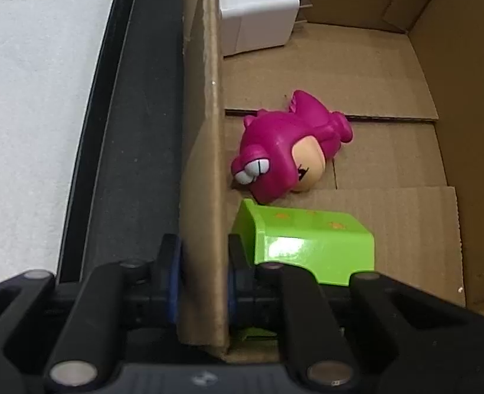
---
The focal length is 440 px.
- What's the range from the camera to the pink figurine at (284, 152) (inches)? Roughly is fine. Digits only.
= 7
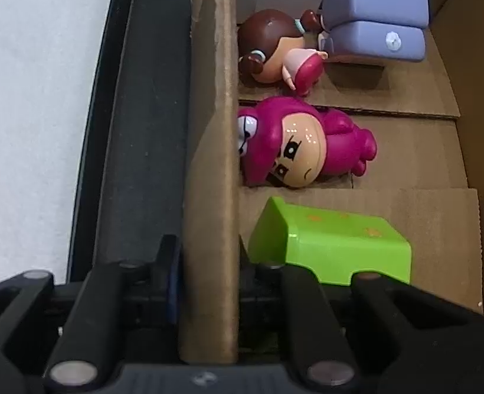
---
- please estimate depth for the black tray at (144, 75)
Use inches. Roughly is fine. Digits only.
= 8
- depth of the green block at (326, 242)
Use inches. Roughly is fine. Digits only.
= 5
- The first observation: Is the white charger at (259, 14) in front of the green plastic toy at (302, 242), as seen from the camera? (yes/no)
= No
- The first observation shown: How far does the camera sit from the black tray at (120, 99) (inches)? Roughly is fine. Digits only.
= 9
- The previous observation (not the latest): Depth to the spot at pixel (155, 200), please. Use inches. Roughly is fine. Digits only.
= 8
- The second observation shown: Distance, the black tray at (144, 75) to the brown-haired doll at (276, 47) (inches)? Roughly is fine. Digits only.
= 3
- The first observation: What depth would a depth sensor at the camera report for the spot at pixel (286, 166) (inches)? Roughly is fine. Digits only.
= 7
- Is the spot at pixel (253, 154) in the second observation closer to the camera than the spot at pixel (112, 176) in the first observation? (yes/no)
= Yes
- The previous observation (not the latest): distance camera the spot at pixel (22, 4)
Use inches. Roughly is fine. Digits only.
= 9
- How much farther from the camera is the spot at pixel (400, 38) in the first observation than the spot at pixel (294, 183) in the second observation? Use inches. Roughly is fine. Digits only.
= 3
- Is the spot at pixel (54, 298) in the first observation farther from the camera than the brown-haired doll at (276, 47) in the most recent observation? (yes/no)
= No
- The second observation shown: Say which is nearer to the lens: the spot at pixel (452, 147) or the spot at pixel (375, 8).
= spot at pixel (375, 8)
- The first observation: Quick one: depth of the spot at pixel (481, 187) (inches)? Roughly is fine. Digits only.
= 8
